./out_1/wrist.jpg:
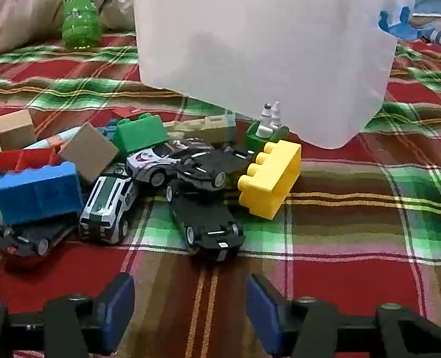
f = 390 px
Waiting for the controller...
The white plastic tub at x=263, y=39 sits 293 millimetres from the camera.
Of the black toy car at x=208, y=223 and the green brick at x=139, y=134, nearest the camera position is the black toy car.
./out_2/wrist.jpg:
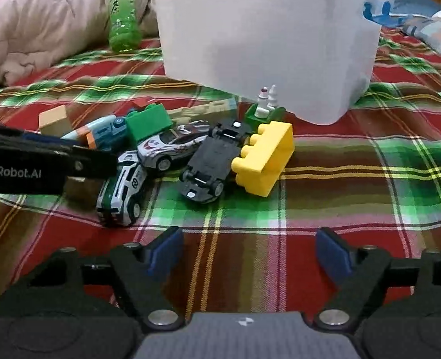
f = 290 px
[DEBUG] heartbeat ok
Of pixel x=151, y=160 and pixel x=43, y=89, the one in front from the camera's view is pixel x=151, y=160.
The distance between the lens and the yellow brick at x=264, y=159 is 172 millimetres.
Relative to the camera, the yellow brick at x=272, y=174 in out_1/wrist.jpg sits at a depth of 222 millimetres.
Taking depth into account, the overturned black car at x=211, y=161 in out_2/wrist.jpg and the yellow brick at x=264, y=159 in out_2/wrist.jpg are 37 millimetres apart.
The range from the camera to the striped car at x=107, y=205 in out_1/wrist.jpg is 210 millimetres.
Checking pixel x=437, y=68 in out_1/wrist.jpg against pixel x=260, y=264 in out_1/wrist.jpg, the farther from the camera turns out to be pixel x=437, y=68 in out_1/wrist.jpg.
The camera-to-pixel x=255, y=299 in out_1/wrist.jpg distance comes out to 116 millimetres.
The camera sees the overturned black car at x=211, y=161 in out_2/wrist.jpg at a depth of 191 millimetres.
